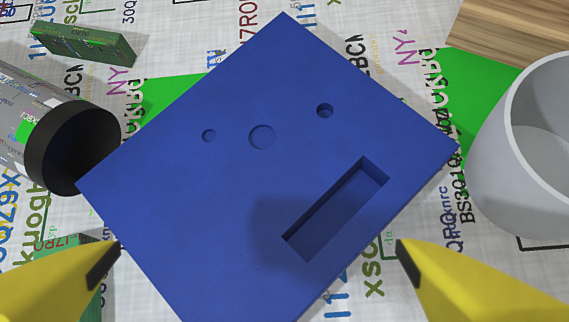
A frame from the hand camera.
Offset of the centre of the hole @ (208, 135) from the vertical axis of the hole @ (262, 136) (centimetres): 3.6
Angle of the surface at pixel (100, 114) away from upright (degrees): 0
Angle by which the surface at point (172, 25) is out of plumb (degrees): 90
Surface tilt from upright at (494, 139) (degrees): 1
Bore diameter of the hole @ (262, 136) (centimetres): 1.8
